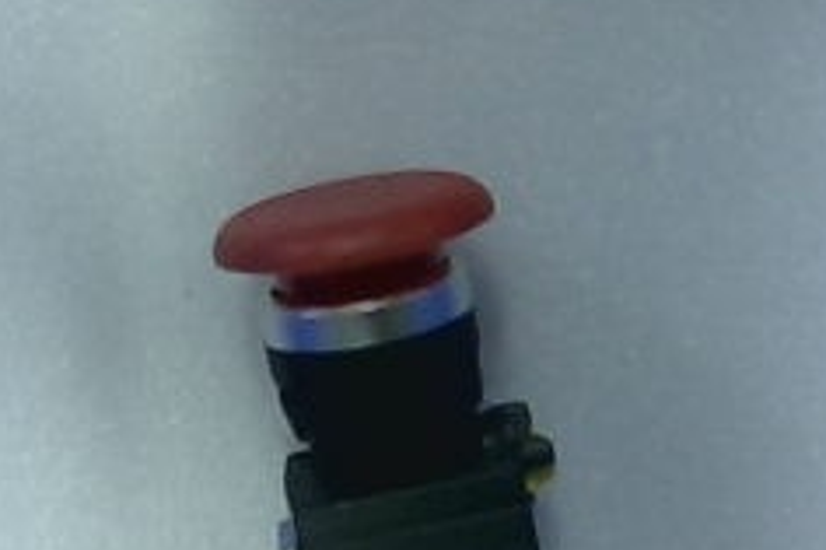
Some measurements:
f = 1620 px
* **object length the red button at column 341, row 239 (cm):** 3.6
